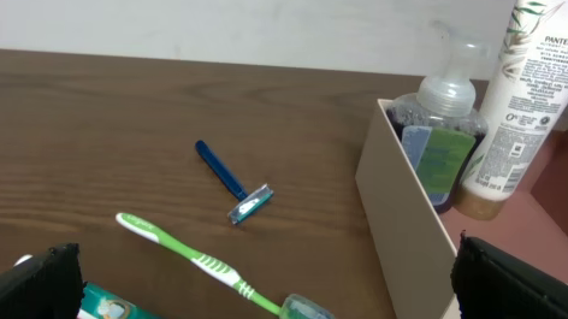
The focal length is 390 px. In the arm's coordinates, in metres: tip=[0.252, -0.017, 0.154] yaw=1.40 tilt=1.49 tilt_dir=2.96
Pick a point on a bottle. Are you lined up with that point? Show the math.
Bottle: at (441, 128)
Where the gripper would land if lowered straight down: below the picture
Error right in the picture ≈ 0.150 m
Error up in the picture ≈ 0.197 m
Picture right, in the arm's axes = (cos(yaw), sin(yaw)) = (cos(1.40), sin(1.40)) = (0.170, 0.985)
Picture up, in the arm's axes = (-sin(yaw), cos(yaw)) = (-0.985, 0.170)
Move = error right · picture right + error up · picture up = 0.150 · (0.170, 0.985) + 0.197 · (-0.985, 0.170) = (-0.169, 0.181) m
Target = tip + move = (0.252, -0.017) + (-0.169, 0.181) = (0.083, 0.164) m
Length of the move = √((-0.169)² + 0.181²) = 0.248 m
Lined up (within 0.02 m)? 0.248 ≥ 0.02, so no
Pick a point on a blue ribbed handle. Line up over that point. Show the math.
Blue ribbed handle: at (207, 155)
Where the gripper would land if lowered straight down: below the picture
Error right in the picture ≈ -0.035 m
Error up in the picture ≈ 0.254 m
Picture right, in the arm's axes = (cos(yaw), sin(yaw)) = (cos(1.40), sin(1.40)) = (0.170, 0.985)
Picture up, in the arm's axes = (-sin(yaw), cos(yaw)) = (-0.985, 0.170)
Move = error right · picture right + error up · picture up = -0.035 · (0.170, 0.985) + 0.254 · (-0.985, 0.170) = (-0.256, 0.009) m
Target = tip + move = (0.252, -0.017) + (-0.256, 0.009) = (-0.004, -0.008) m
Length of the move = √((-0.256)² + 0.009²) = 0.256 m
Already lined up (within 0.02 m)? 0.256 ≥ 0.02, so no
